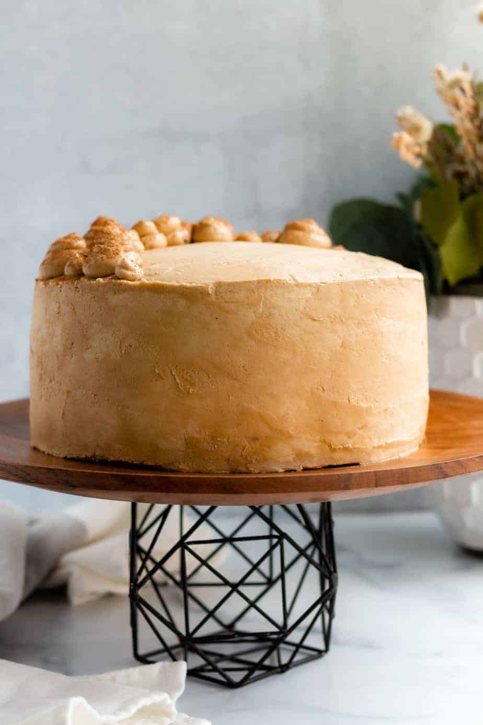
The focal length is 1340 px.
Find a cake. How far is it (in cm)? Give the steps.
Location: (225, 348)
Edges: (33, 336), (424, 360)
Apparent span = sqrt((424 - 33)^2 + (360 - 336)^2) = 392 px
Actual span ≈ 19.4 cm
Depth = focal length * actual span / apparent span = 1340 * 19.4 / 392 = 66.3 cm
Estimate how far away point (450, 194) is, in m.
0.924
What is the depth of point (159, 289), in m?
0.652
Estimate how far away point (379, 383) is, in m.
0.676
